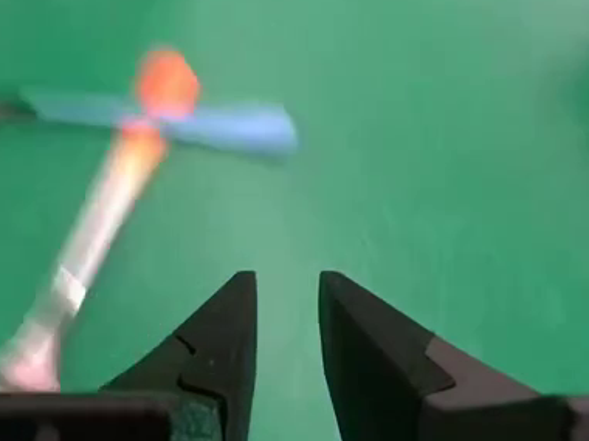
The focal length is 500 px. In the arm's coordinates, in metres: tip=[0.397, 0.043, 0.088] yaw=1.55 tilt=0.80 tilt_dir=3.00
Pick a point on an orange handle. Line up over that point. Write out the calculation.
Orange handle: pixel (110, 192)
Going straight down, the gripper lands at: (234, 359)
Error right in the image ≈ -0.055 m
Error up in the image ≈ 0.068 m
Image right, in the arm's axes = (cos(yaw), sin(yaw)) = (cos(1.55), sin(1.55)) = (0.021, 1.000)
Image up, in the arm's axes = (-sin(yaw), cos(yaw)) = (-1.000, 0.021)
Move = error right * image right + error up * image up = -0.055 * (0.021, 1.000) + 0.068 * (-1.000, 0.021) = (-0.069, -0.054) m
Target = tip + move = (0.397, 0.043) + (-0.069, -0.054) = (0.328, -0.011) m
Distance to move = sqrt((-0.069)^2 + (-0.054)^2) = 0.088 m
Lined up to begin with (within 0.02 m)? 0.088 >= 0.02, so no
